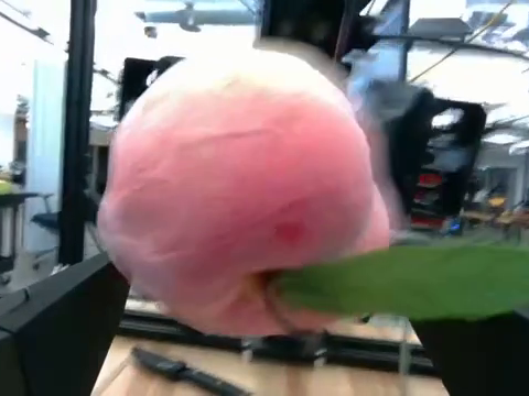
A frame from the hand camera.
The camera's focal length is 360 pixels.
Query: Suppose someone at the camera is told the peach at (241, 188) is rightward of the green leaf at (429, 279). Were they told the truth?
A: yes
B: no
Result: B
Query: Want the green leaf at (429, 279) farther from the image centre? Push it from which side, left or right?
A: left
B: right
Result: A
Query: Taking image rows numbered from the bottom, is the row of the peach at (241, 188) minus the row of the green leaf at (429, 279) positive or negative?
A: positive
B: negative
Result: A
